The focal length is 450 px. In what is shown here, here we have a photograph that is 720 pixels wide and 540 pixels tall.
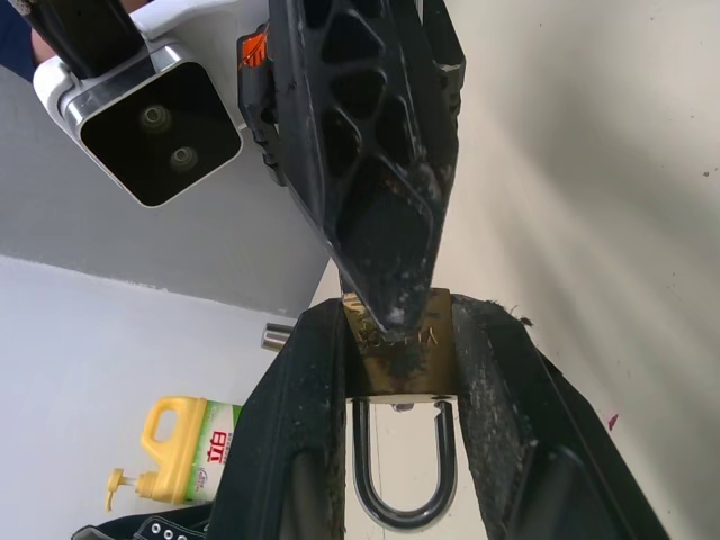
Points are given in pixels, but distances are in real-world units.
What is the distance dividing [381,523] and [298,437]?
4.9 cm

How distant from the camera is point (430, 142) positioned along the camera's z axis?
70 millimetres

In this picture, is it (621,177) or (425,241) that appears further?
(621,177)

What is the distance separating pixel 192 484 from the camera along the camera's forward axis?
50.6 centimetres

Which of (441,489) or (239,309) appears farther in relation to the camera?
(239,309)

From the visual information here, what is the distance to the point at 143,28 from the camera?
0.376 ft

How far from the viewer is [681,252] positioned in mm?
149

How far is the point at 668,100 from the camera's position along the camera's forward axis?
0.17m

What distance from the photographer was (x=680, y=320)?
14.4cm

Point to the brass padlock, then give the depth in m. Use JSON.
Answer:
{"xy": [419, 366], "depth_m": 0.087}

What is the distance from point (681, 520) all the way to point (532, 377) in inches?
4.44

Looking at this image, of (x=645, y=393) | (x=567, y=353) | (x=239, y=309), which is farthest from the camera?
(x=239, y=309)

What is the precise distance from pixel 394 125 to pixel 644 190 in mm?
144

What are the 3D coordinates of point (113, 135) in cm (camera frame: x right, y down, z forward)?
(-6.7, -3.7, 11.8)

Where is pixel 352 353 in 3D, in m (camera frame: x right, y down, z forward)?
(-0.001, 0.016, 0.088)

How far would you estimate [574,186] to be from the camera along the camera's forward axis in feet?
0.68

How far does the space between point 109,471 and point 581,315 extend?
61.6 cm

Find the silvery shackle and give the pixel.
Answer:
[404,501]

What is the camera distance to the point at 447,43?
0.299ft
